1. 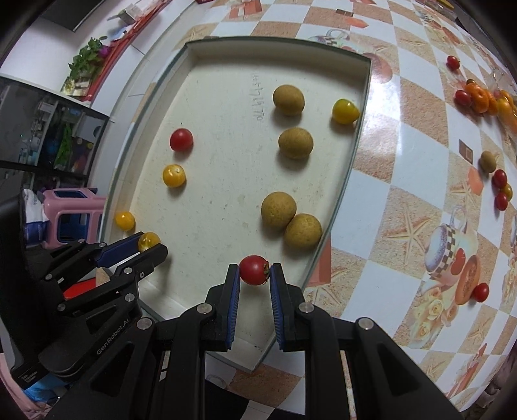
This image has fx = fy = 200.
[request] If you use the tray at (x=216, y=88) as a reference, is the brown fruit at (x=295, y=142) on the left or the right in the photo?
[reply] right
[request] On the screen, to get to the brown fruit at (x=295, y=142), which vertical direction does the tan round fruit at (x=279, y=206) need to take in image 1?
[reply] up
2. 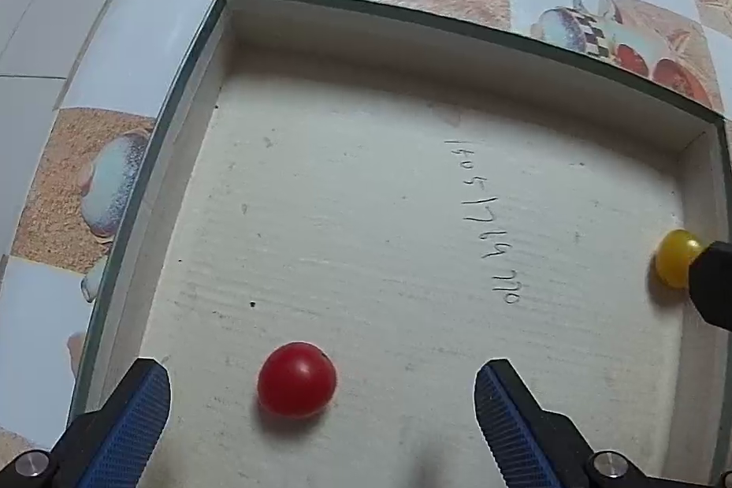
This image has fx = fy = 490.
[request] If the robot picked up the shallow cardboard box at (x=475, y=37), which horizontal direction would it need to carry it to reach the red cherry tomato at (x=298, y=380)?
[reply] left
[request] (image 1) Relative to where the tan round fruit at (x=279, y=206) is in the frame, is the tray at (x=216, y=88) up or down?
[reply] up
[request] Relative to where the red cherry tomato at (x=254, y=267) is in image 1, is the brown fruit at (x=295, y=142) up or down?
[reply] up
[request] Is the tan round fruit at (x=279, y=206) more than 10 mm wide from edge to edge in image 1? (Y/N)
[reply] Y
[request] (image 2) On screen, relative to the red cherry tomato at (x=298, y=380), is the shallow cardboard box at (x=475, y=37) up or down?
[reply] up
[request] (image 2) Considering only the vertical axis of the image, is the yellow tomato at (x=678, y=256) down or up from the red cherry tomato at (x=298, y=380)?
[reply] up
